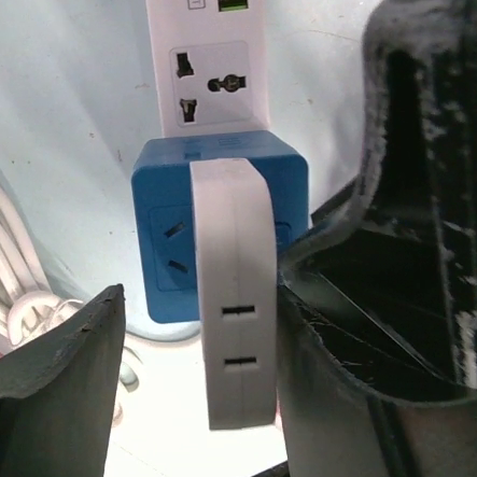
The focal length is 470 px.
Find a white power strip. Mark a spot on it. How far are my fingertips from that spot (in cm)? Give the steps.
Where the fingertips would meet: at (196, 297), depth ≈ 14.9 cm
White power strip: at (206, 11), depth ≈ 19.4 cm
Ahead = object depth − fingertip depth = 19.4 − 14.9 = 4.5 cm
Right of the fingertips ≈ 0.4 cm
Down from the fingertips ≈ -11.4 cm
Total distance = √(ahead² + right² + down²) = √(4.5² + 0.4² + (-11.4)²) = 12.3 cm
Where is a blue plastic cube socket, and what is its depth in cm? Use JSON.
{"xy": [162, 178], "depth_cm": 15.1}
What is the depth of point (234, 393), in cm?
11.1
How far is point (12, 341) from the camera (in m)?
0.24
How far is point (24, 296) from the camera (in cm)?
23.5
